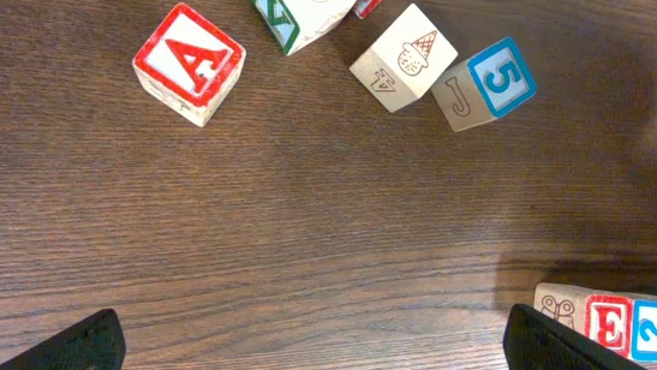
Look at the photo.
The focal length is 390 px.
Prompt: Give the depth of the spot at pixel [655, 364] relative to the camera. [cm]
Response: 24.1 cm.

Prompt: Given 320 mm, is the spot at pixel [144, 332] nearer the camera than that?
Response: Yep.

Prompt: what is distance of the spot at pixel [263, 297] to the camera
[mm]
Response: 173 mm.

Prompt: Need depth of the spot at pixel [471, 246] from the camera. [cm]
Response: 20.7 cm.

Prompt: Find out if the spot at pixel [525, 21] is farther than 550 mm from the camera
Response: Nope.

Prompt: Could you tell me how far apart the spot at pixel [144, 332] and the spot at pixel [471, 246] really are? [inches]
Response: 6.4 in.

